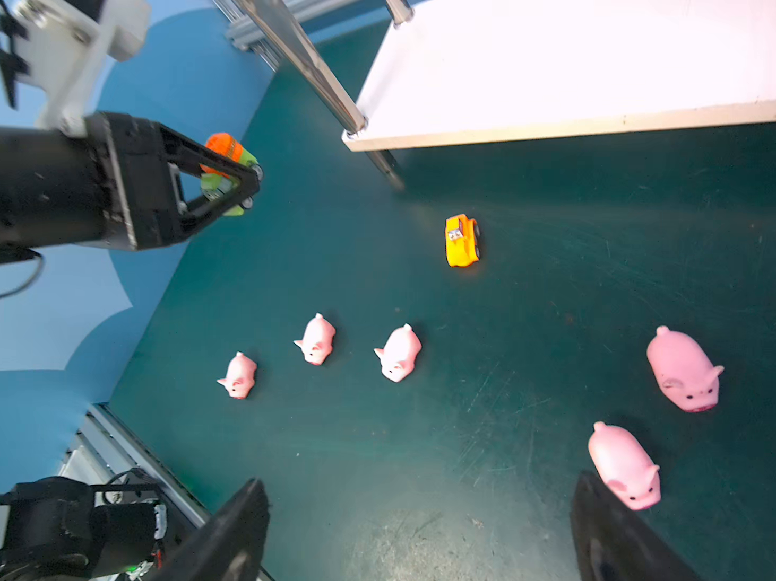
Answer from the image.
> Reading the image line by line, starting at the top like a page of text, which of the small pink plastic pig at <628, 471> or the corner pig at <317, 342> comes earlier?
the corner pig
> If the camera fired its flash, would the small pink plastic pig at <628, 471> catch more of that light than the corner pig at <317, 342>?
yes
> Suppose the corner pig at <317, 342> were carried across to the other side of the gripper. Would the gripper then be to the left of it, as the camera sees it?
yes
> If the small pink plastic pig at <628, 471> slid steadily rightward across the picture while the corner pig at <317, 342> stayed put, would their side-to-side gap shrink at first?
no
